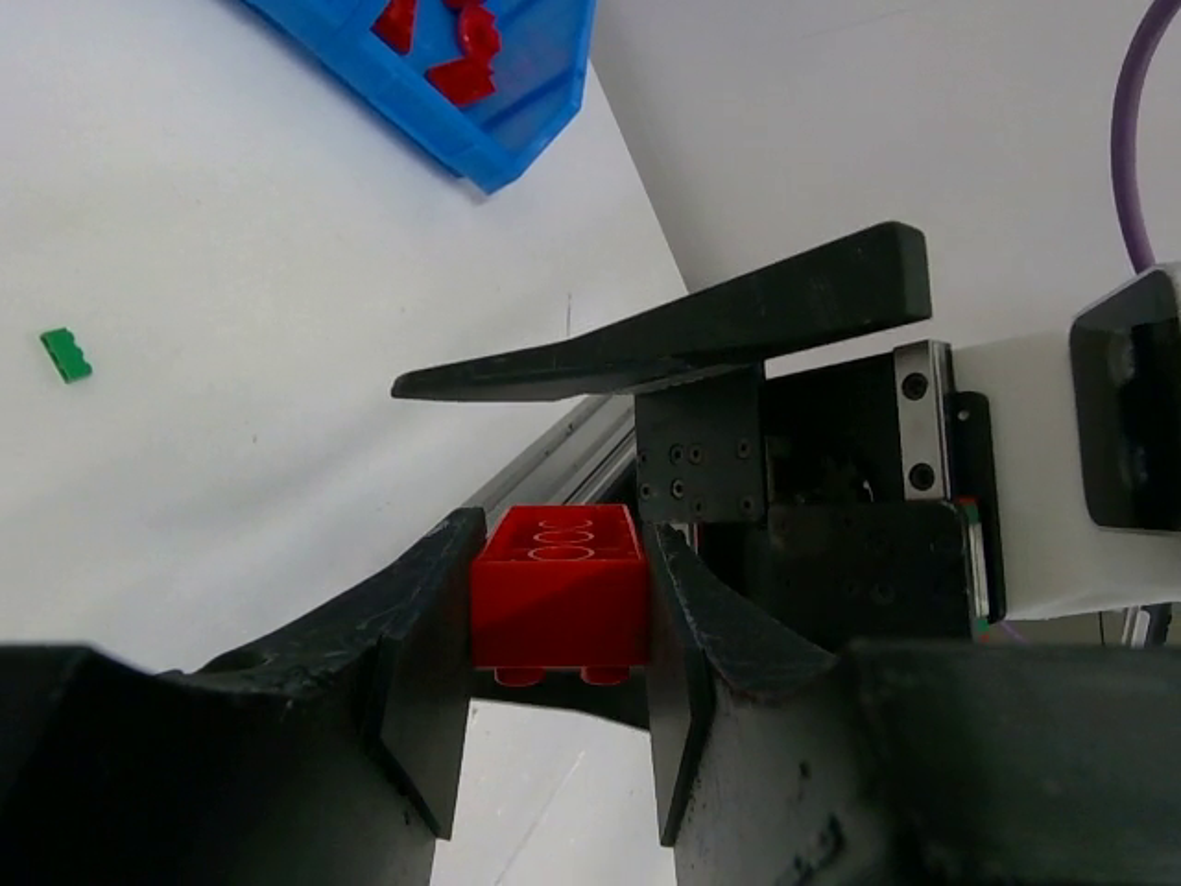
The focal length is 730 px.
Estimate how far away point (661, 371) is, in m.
0.173
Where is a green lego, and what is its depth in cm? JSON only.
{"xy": [59, 342], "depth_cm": 33.1}
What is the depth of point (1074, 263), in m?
0.668
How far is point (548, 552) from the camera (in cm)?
13.8
